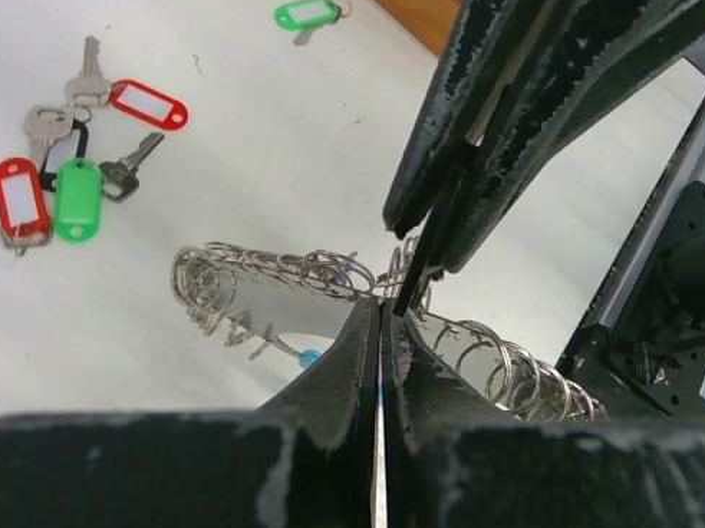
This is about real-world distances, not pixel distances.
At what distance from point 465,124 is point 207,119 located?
0.306 metres

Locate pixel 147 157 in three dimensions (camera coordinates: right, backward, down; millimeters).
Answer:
(-122, -339, -64)

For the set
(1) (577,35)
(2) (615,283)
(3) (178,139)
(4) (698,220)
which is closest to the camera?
(1) (577,35)

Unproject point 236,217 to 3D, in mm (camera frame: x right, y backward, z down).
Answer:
(-69, -340, -28)

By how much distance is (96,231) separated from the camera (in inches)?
12.44

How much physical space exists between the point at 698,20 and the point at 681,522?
10.1 centimetres

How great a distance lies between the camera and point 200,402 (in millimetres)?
299

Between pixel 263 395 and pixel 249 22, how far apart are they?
0.845ft

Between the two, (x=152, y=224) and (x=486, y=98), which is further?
(x=152, y=224)

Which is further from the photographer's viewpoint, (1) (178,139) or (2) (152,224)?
(1) (178,139)

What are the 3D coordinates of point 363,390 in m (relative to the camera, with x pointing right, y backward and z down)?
(0.002, -0.090, 0.020)

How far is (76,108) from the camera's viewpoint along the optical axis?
33.6 centimetres

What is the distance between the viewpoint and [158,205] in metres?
0.330

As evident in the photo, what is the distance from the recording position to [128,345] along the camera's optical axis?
0.983 feet

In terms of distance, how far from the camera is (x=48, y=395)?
283 millimetres

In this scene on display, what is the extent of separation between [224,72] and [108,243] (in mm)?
139

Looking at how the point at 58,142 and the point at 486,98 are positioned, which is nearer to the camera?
the point at 486,98

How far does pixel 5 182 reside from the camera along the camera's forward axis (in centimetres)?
30.8

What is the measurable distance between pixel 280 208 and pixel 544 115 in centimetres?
28.6

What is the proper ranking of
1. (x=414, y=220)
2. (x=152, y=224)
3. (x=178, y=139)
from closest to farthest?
1. (x=414, y=220)
2. (x=152, y=224)
3. (x=178, y=139)

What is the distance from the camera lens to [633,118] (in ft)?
1.532

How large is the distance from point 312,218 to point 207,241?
0.065 meters

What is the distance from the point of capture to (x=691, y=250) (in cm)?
37.3
